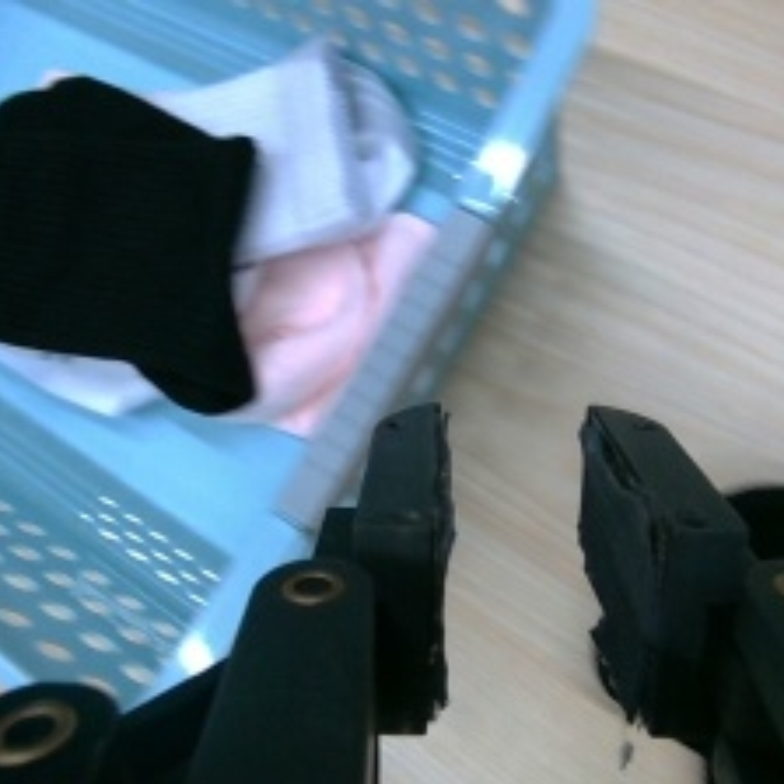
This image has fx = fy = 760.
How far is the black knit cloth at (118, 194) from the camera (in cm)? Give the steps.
Physical size ≈ 8.8 cm
Edge pixels: (69, 351), (147, 105)
Apparent size = √((147 - 69)² + (351 - 105)²) = 258 px
Distance from the camera = focal length · physical size / apparent size = 760 · 8.8 / 258 = 25.9 cm
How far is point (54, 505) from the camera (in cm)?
26.6
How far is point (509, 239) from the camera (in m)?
0.241
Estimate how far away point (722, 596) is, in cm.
7.3
